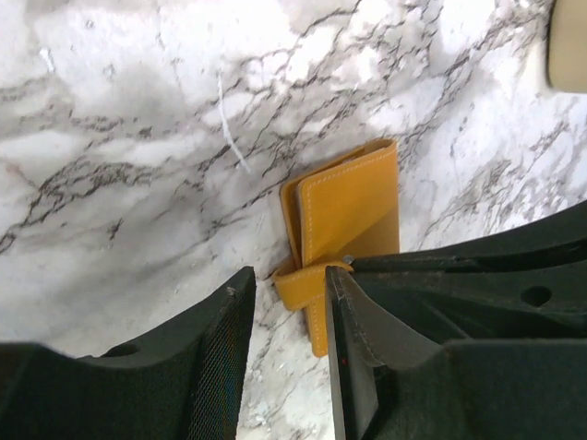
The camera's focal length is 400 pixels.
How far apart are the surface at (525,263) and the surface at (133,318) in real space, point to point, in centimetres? The distance is about 15.4cm.
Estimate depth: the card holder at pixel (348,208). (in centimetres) 19.3cm, roughly.
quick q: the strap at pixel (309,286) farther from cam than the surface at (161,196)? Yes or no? yes
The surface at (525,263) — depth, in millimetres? Close to 149mm.
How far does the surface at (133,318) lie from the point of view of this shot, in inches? Somewhere near 6.2in.
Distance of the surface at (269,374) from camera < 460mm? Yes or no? yes
